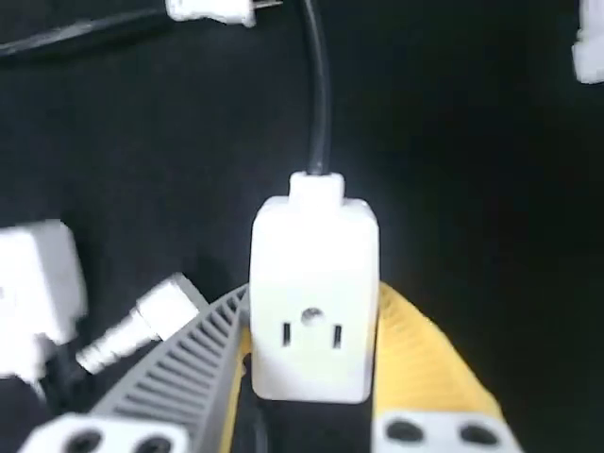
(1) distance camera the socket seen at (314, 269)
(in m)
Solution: From the lens, the socket seen at (314, 269) is about 0.107m away.
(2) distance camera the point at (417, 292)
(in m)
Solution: From the lens, the point at (417, 292) is about 0.228m away.
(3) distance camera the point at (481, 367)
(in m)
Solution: From the lens, the point at (481, 367) is about 0.235m away.
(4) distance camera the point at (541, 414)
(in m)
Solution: From the lens, the point at (541, 414) is about 0.240m away.
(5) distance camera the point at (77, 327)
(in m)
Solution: From the lens, the point at (77, 327) is about 0.224m away.
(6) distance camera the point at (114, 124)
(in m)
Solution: From the lens, the point at (114, 124) is about 0.217m away.
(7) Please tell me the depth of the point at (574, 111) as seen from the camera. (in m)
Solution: The scene depth at the point at (574, 111) is 0.219m.
